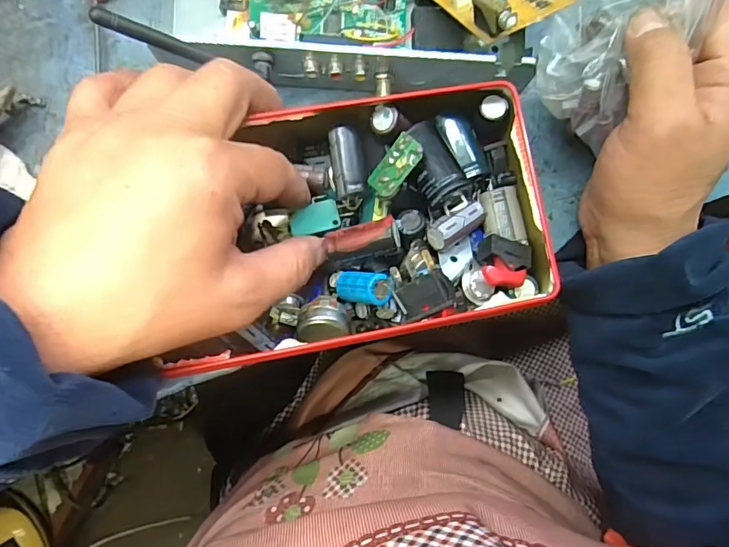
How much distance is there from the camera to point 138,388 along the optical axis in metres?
0.209

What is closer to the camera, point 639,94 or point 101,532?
point 639,94

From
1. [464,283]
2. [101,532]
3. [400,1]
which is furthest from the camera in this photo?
[101,532]

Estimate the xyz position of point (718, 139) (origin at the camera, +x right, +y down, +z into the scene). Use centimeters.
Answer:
(17.2, -6.5, 23.2)

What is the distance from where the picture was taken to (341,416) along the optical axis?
0.419 m

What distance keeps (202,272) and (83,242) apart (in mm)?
40

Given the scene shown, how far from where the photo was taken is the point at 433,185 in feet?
0.817

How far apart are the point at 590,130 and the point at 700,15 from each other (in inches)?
2.72

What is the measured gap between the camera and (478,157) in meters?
0.272

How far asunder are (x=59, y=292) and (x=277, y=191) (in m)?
0.095

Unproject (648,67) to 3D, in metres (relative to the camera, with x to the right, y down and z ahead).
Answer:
(0.135, -0.098, 0.231)

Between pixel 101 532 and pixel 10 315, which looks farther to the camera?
pixel 101 532

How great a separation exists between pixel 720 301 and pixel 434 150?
0.185 m

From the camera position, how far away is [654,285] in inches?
9.87

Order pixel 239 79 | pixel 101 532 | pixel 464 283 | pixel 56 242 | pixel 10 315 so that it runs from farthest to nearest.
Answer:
pixel 101 532
pixel 464 283
pixel 239 79
pixel 56 242
pixel 10 315

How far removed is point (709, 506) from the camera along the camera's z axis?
26.9cm

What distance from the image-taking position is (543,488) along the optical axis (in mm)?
346

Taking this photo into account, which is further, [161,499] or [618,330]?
[161,499]

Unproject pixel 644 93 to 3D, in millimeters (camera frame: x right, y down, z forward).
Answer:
(135, -86, 233)

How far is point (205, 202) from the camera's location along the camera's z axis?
18.4cm

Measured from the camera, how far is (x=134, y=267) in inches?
6.98

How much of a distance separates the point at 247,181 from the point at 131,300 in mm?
63

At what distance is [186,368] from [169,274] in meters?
0.061
